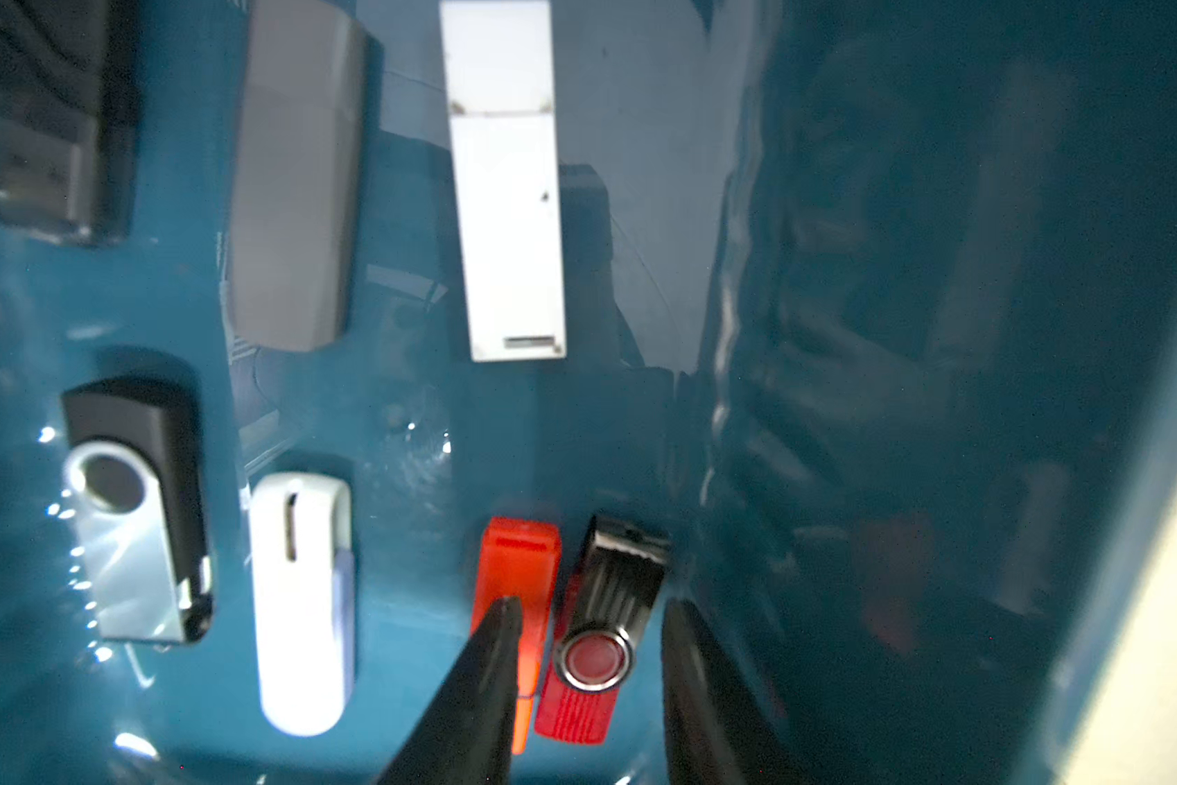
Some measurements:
A grasp on the red-and-black usb flash drive at column 586, row 673 requires a jaw opening of about seventeen millimetres.
Relative to the camera, the red-and-black usb flash drive at column 586, row 673 sits at a depth of ninety-five millimetres.
The maximum extent of the red-and-black usb flash drive at column 586, row 673 is roughly forty-six millimetres.
